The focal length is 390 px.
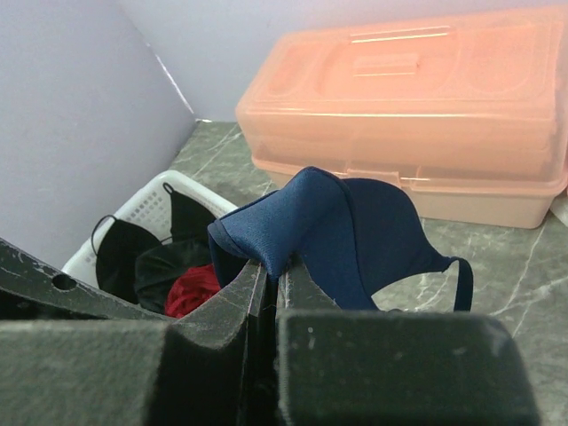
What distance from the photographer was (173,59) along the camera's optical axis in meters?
0.82

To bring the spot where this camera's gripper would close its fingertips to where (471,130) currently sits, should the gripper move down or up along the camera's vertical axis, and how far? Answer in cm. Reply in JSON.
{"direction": "up", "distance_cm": 10.6}

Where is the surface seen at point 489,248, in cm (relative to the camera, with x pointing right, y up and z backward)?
(27.9, -4.8, -51.4)

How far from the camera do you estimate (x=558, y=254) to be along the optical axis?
476 mm

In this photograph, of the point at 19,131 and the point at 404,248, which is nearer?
the point at 404,248

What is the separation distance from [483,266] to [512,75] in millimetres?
242

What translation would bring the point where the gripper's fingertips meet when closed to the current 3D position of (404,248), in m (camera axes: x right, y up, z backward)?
(0.069, -0.002, -0.065)

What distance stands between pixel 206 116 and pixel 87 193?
1.099 feet

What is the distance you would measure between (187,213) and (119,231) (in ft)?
0.39

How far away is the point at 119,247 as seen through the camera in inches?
25.60

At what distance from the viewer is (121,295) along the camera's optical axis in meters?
0.63

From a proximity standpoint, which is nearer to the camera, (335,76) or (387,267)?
(387,267)

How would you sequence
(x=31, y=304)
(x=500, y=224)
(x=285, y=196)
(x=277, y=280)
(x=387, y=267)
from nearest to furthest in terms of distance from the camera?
(x=277, y=280) → (x=285, y=196) → (x=31, y=304) → (x=387, y=267) → (x=500, y=224)

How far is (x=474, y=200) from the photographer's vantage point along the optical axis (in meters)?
0.48

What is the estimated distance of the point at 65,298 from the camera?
16.1 centimetres

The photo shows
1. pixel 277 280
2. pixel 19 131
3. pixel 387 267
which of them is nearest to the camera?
pixel 277 280

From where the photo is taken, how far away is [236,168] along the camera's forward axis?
2.614 ft

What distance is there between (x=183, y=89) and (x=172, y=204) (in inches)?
13.72

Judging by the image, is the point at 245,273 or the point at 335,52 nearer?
the point at 245,273

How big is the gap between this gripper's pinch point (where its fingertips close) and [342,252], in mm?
28

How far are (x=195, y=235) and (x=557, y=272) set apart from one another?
52.6 centimetres

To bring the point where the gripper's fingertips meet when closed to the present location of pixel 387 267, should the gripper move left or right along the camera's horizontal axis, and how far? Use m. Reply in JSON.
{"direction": "right", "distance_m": 0.056}

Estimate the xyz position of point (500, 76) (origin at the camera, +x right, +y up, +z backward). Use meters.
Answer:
(0.231, 0.146, -0.401)

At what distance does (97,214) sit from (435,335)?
83.7 centimetres

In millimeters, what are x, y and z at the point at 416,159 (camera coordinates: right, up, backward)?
(161, 65, -462)

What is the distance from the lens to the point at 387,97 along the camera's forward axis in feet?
1.47

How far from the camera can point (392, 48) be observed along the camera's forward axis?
1.620ft
